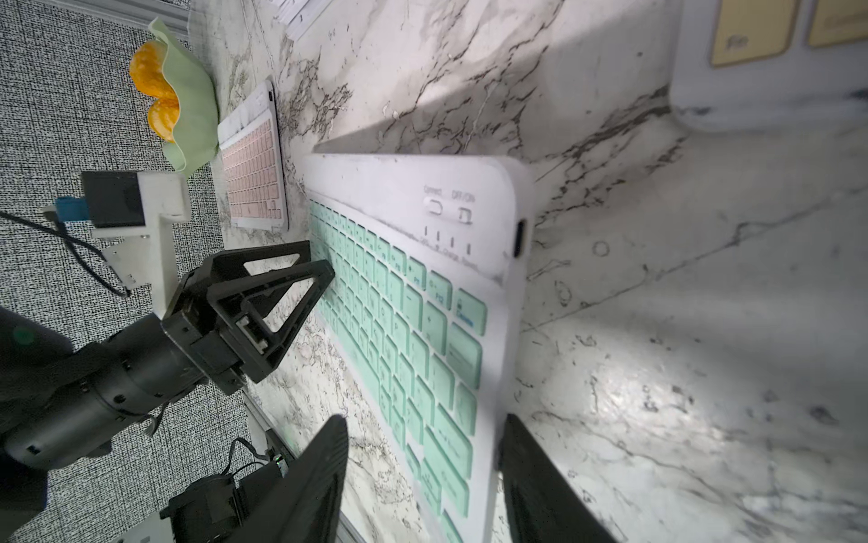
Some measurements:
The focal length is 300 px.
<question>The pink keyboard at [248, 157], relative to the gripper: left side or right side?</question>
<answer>The pink keyboard at [248, 157]? left.</answer>
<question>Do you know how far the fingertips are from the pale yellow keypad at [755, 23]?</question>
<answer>Roughly 5.5 inches.</answer>
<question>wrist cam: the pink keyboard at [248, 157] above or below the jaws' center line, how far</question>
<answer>Go 1.0 inches up.</answer>
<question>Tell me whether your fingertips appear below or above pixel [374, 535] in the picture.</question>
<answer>In the picture, the fingertips are above pixel [374, 535].</answer>
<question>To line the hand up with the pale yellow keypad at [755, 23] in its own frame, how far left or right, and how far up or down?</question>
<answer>It's 3.4 inches right and 4.1 inches up in the gripper's frame.</answer>
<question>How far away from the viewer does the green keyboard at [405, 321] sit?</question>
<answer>5.2 inches.</answer>
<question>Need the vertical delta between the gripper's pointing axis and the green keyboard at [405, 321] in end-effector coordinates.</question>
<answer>Target offset 0.3 inches up.</answer>
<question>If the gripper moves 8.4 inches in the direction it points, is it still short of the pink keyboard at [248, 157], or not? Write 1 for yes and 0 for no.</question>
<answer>1</answer>
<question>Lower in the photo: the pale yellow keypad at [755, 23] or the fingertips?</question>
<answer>The fingertips are lower in the photo.</answer>
